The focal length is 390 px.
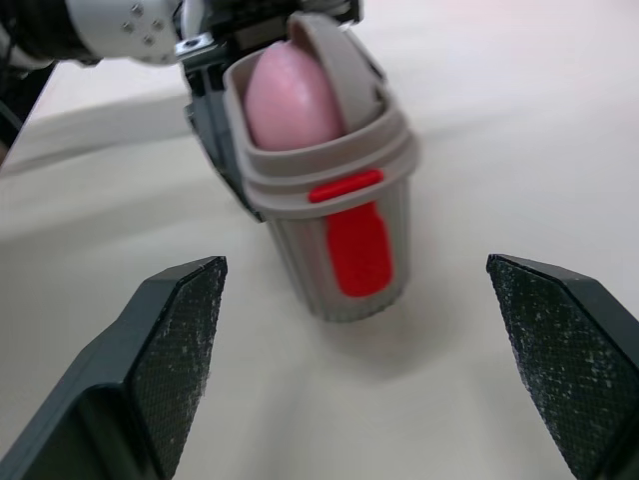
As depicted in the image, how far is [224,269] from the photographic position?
0.105m

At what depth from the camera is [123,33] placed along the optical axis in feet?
0.827

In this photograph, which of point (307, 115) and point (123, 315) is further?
point (307, 115)

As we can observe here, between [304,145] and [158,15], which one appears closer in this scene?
[304,145]

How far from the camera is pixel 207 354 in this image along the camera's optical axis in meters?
0.087

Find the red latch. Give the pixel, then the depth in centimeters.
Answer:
[359,245], 12.1 centimeters

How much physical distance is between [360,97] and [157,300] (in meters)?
0.080

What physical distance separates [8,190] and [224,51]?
232 mm

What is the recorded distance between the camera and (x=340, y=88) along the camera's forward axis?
0.111m

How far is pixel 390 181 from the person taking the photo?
0.110 metres

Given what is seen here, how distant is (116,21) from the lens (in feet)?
0.806

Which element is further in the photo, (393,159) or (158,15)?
(158,15)

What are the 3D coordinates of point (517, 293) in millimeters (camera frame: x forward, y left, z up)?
(89, -45, -12)

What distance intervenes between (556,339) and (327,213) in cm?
6.2

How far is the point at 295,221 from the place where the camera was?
0.383 feet

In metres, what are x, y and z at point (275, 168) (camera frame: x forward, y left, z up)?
(0.111, 0.013, 0.021)

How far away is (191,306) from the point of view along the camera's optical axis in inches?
3.06
